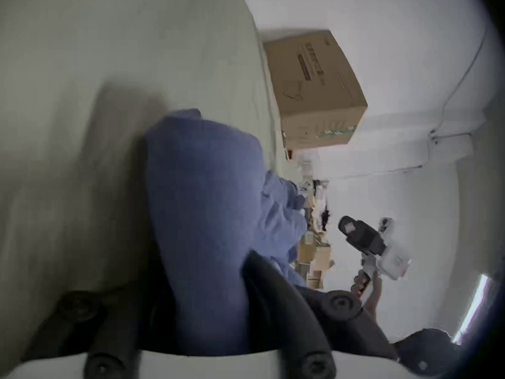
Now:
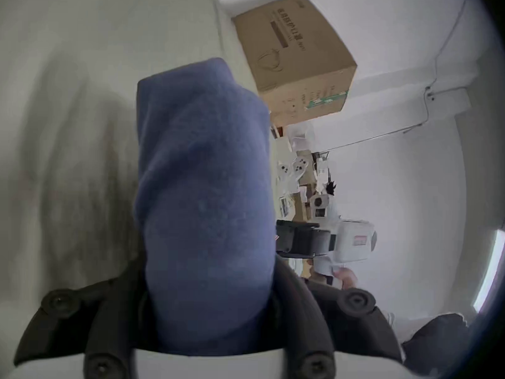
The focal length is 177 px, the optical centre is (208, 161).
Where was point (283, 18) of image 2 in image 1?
[309, 52]
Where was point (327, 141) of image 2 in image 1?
[330, 170]
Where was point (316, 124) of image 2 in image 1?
[322, 153]
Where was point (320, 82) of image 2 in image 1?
[333, 116]
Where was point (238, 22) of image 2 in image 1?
[270, 50]
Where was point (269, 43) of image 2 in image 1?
[294, 74]
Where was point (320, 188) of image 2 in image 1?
[316, 214]
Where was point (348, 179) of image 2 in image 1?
[344, 210]
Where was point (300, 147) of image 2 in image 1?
[305, 172]
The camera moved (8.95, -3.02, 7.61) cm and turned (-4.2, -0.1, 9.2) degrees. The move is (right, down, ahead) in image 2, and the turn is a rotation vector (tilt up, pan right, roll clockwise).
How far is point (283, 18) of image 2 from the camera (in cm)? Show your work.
In image 1: (309, 52)
Lens distortion: too large to triangulate
Depth by eye ~ 69.6 cm
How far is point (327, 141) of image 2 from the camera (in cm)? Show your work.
In image 1: (330, 170)
Lens distortion: too large to triangulate
Depth by eye ~ 251.2 cm
